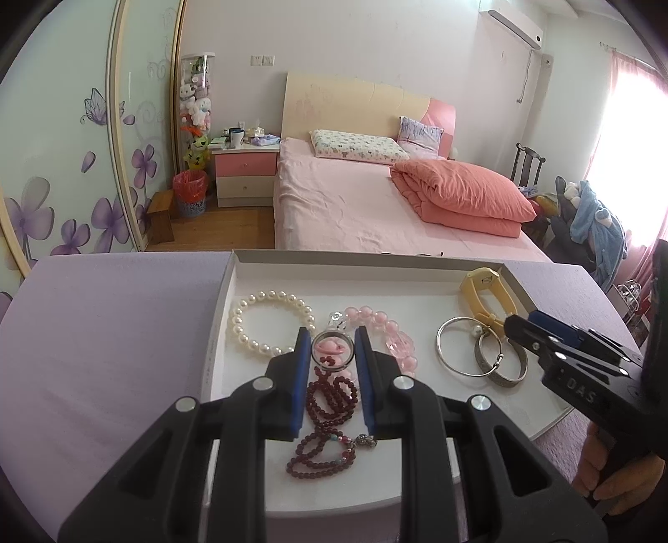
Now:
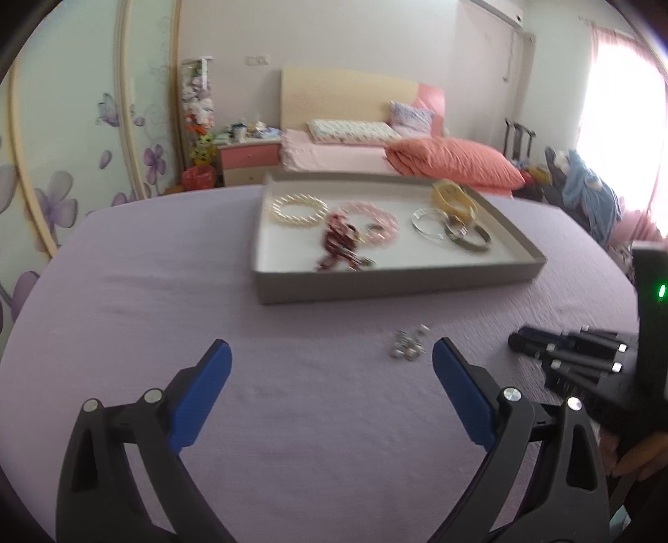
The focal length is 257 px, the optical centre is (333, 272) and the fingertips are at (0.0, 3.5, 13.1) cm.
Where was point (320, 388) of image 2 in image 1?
out of view
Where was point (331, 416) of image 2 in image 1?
out of view
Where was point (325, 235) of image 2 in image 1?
[308, 387]
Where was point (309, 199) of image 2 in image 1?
[289, 298]
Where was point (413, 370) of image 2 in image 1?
out of view
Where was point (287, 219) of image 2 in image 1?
[253, 347]
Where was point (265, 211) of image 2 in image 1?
[224, 324]
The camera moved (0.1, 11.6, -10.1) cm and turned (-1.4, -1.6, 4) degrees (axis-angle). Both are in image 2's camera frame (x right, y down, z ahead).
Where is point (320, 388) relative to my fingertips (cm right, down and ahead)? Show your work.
Same point in image 1: out of view, so can't triangulate
Depth by eye ≈ 15.4 cm
Right of the camera ≈ -0.8 cm
Down from the camera ≈ 7.5 cm
From the fingertips = (right, down, depth) − fingertips = (-0.8, 7.5, 15.4) − (0.0, 3.5, 13.1) = (-0.8, 4.0, 2.3) cm
Between the fingers? no
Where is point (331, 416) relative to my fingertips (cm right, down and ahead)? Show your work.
Same point in image 1: out of view, so can't triangulate
Depth by eye ≈ 14.0 cm
Right of the camera ≈ -0.1 cm
Down from the camera ≈ 8.8 cm
From the fingertips = (right, down, depth) − fingertips = (-0.1, 8.8, 14.0) − (0.0, 3.5, 13.1) = (-0.1, 5.3, 0.9) cm
Between the fingers? no
